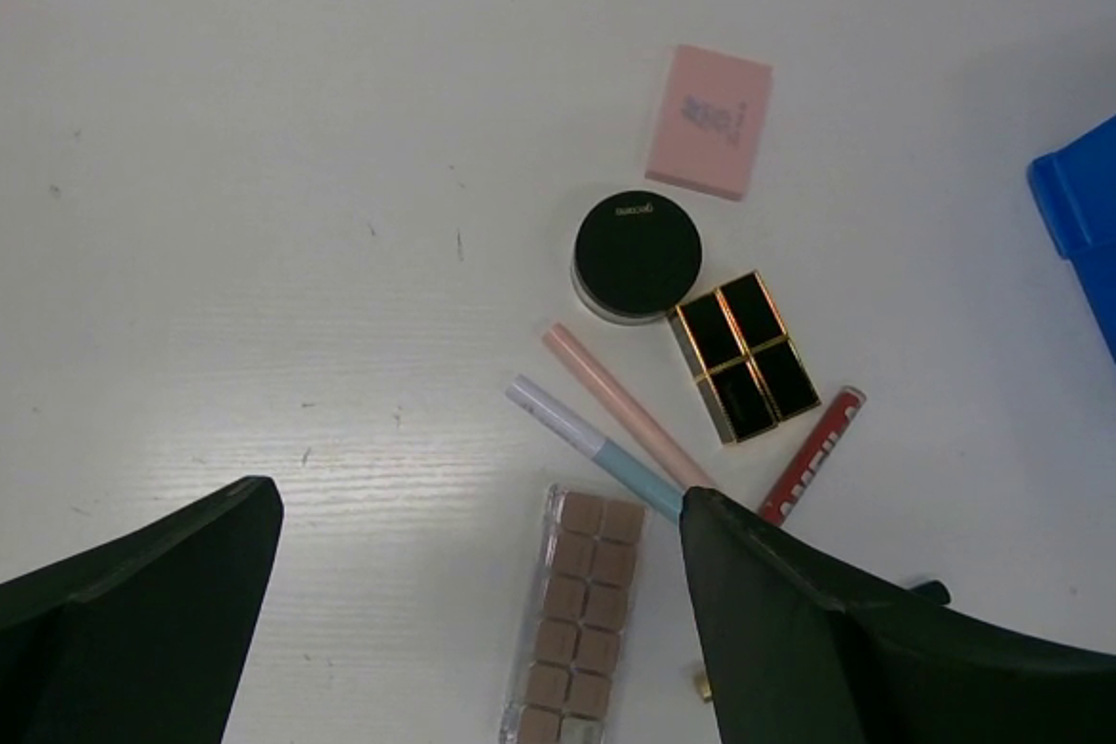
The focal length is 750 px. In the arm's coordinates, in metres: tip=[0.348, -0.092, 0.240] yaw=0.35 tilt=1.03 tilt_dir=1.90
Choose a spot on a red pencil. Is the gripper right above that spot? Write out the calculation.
Red pencil: pixel (811, 454)
Going straight down, the gripper lands at: (482, 516)
Offset right in the image ≈ 0.163 m
Offset up in the image ≈ 0.031 m
Image right, in the arm's axes = (cos(yaw), sin(yaw)) = (cos(0.35), sin(0.35)) = (0.939, 0.343)
Image up, in the arm's axes = (-sin(yaw), cos(yaw)) = (-0.343, 0.939)
Move = offset right × image right + offset up × image up = 0.163 × (0.939, 0.343) + 0.031 × (-0.343, 0.939) = (0.142, 0.085) m
Goal = tip + move = (0.348, -0.092) + (0.142, 0.085) = (0.490, -0.007) m
Length of the move = √(0.142² + 0.085²) = 0.165 m
Lined up (within 0.02 m)? 0.165 ≥ 0.02, so no
